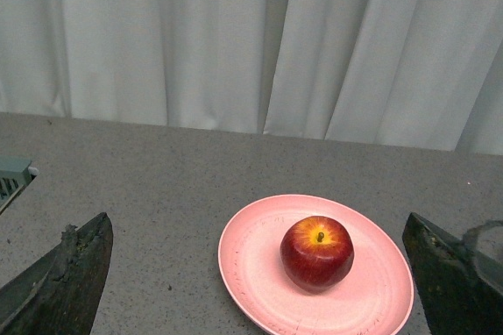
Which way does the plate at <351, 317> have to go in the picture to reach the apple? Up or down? up
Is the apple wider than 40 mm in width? yep
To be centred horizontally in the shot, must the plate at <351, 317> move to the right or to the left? left
